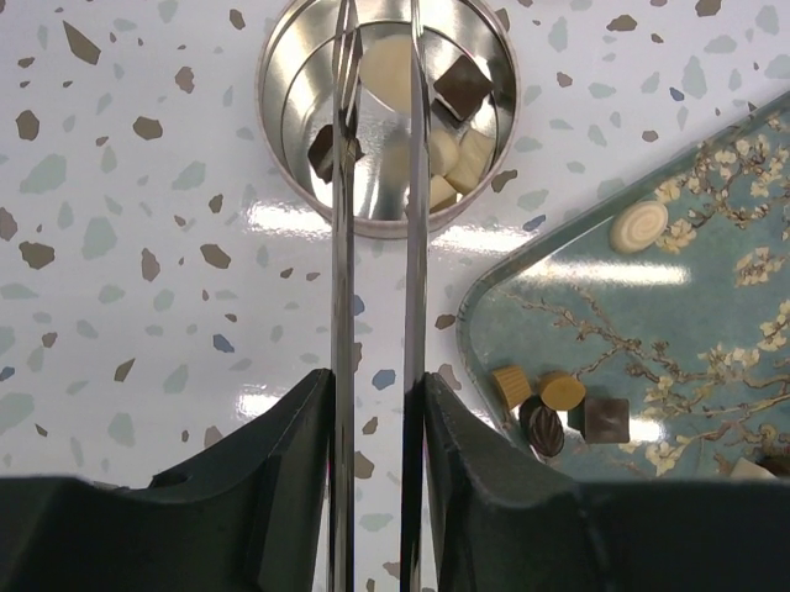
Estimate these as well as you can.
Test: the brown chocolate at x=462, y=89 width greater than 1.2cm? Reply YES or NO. YES.
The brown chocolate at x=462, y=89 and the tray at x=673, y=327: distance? 19.5cm.
